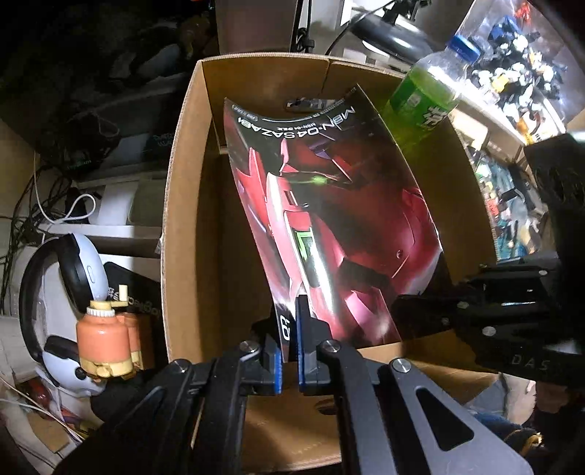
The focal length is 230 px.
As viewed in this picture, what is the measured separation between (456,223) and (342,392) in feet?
0.744

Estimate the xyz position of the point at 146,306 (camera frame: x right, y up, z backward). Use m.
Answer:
(-0.181, -0.077, -0.233)

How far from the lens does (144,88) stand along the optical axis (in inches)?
11.78

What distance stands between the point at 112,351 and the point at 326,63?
35.6 centimetres

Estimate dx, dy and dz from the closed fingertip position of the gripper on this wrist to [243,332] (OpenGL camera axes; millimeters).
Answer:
(-55, -66, -113)

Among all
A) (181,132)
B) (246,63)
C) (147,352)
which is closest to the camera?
(181,132)

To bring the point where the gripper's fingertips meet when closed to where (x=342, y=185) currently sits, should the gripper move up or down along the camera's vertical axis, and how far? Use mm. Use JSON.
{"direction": "up", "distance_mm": 86}

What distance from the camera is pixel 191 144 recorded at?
6.12 inches

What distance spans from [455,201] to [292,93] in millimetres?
219

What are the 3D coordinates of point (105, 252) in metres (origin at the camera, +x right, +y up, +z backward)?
(-0.305, -0.012, -0.277)

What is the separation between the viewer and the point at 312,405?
18.2cm

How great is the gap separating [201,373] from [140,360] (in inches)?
7.87

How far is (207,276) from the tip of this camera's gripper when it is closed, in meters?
0.106

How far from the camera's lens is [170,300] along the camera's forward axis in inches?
4.37

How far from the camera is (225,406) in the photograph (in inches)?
2.04

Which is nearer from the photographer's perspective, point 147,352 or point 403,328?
point 403,328

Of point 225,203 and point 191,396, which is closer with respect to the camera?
point 191,396

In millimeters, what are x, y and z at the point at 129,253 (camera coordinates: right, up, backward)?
(-246, -13, -279)

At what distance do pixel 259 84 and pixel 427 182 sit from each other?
0.230 meters

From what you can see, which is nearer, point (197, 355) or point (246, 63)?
point (197, 355)

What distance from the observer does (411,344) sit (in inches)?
10.05

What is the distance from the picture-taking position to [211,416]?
0.047 meters

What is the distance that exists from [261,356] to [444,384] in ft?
0.659

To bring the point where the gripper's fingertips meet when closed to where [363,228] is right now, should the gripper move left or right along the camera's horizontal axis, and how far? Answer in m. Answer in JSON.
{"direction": "right", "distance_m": 0.059}

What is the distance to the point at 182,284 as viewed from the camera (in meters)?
0.133

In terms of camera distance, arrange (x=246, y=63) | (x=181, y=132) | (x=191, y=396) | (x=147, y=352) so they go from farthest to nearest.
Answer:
(x=147, y=352)
(x=246, y=63)
(x=181, y=132)
(x=191, y=396)

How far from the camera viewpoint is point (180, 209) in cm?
13.6
